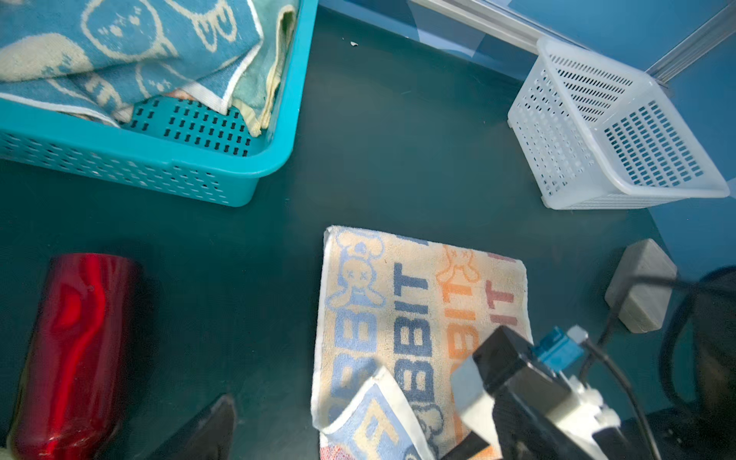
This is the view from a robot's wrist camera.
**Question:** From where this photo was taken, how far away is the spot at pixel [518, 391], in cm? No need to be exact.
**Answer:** about 14 centimeters

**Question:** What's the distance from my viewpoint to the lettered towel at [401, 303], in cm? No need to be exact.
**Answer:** about 27 centimeters

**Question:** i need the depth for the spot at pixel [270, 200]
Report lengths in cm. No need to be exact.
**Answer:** about 27 centimeters

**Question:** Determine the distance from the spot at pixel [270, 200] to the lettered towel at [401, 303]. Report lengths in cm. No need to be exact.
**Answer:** about 17 centimeters

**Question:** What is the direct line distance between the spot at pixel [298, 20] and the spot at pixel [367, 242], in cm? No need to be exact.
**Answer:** about 20 centimeters

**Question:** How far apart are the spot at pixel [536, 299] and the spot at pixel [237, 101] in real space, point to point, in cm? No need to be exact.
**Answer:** about 42 centimeters

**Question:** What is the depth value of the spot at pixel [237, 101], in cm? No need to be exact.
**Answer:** about 27 centimeters

